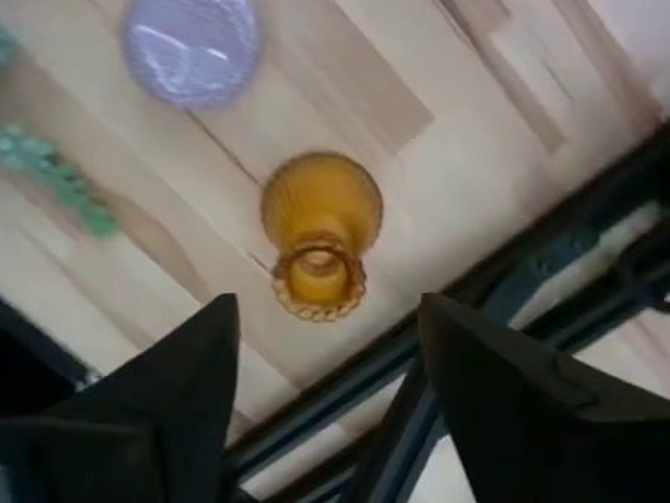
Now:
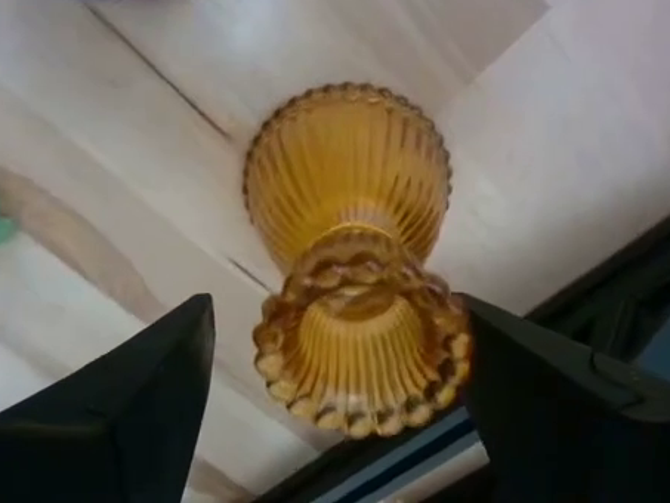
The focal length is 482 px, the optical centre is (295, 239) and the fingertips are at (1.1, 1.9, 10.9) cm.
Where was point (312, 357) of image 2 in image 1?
[297, 289]
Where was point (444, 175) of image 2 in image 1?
[377, 207]
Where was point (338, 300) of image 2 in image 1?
[309, 265]
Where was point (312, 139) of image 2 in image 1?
[302, 183]
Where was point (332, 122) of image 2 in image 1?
[314, 175]
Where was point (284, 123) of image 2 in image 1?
[287, 174]
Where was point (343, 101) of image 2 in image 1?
[321, 163]
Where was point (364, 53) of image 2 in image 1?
[334, 136]
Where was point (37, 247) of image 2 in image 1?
[128, 241]
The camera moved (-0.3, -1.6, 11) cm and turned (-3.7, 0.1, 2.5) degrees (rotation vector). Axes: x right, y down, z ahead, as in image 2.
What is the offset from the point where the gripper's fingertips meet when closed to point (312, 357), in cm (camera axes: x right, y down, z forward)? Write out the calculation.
Match in image 1: (297, 289)
Lens distortion: small
With the camera's turn undone = (297, 289) rotated by (3.7, -0.1, -2.5) degrees = (298, 258)
Parallax in y = 258 - 357 = -99 px
Pixels from centre = 258 - 239 = 19 px
Depth = (focal length * move down - pixels from centre * move ahead) / parallax = (482 * (-1.6) - 19 * 11) / (-99) = (-771.2 - 209) / (-99) = -980.2 / (-99) = 9.9 cm
Right of the camera = (x - centre x) * depth / focal length = (312 - 295) * 9.9 / 482 = 0.3 cm
Down from the camera = (y - centre y) * depth / focal length = (357 - 239) * 9.9 / 482 = 2.4 cm
From the fingertips = (right, down, depth) - fingertips = (0.3, 2.4, 9.9) - (1.1, 1.9, 10.9) = (-0.8, 0.5, -1.0) cm
Would closing now pinch that exact spot? yes
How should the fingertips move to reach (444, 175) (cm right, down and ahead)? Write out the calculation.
Match in image 1: (377, 207)
Lens distortion: small
With the camera's turn undone = (377, 207) rotated by (3.7, -0.1, -2.5) degrees = (375, 172)
Parallax in x = 375 - 444 = -69 px
Pixels from centre = 375 - 295 = 80 px
Depth = (focal length * move right - pixels from centre * move ahead) / parallax = (482 * (-0.3) - 80 * 11) / (-69) = (-144.6 - 880) / (-69) = -1024.6 / (-69) = 14.8 cm
Right of the camera = (x - centre x) * depth / focal length = (444 - 295) * 14.8 / 482 = 4.6 cm
Down from the camera = (y - centre y) * depth / focal length = (175 - 239) * 14.8 / 482 = -2.0 cm
From the fingertips = (right, down, depth) - fingertips = (4.6, -2.0, 14.8) - (1.1, 1.9, 10.9) = (3.5, -3.9, 3.9) cm
Would closing now pinch that exact spot? no
